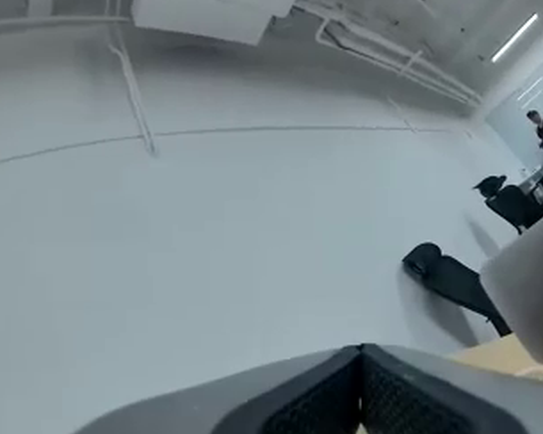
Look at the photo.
**Depth order question: does the spot at (485,82) come after the spot at (401,128) going away from the camera?**
Yes

**Please report the distance between the lens and the spot at (472,175).**
8.9 ft

**Given the spot at (522,255) and the spot at (301,233), return the one farther from the camera.**
The spot at (301,233)

**The spot at (401,128) and the spot at (485,82): distance?**
13.1 ft

